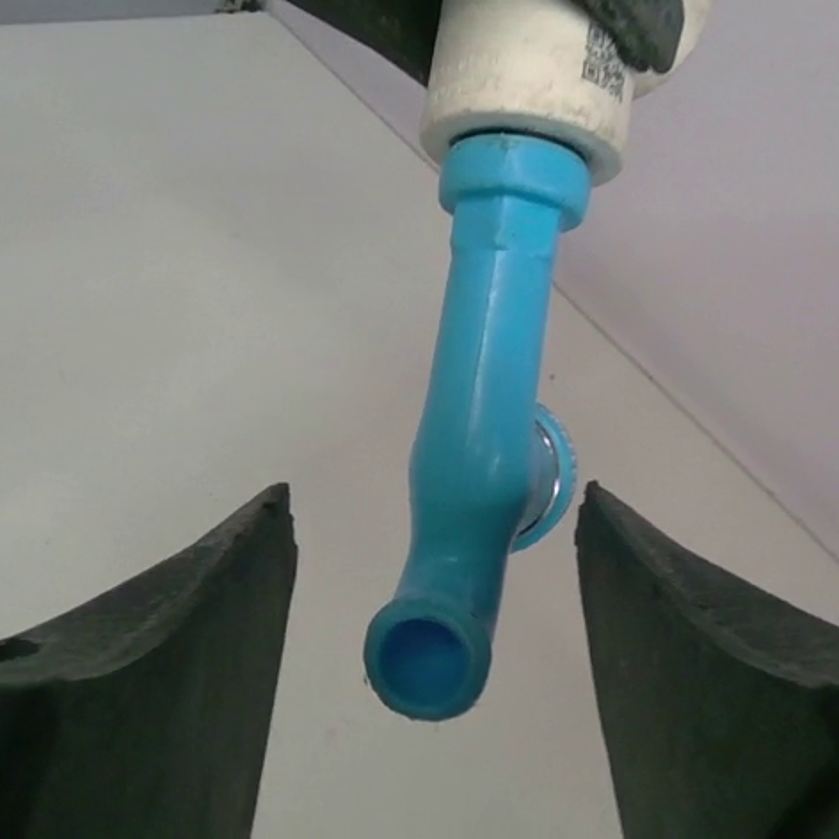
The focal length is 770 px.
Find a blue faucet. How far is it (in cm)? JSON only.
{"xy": [493, 455], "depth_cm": 12.2}
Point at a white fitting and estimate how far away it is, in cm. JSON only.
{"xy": [530, 75], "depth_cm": 12.2}
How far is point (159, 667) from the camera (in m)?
0.075
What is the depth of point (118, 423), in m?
0.415
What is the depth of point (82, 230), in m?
0.483
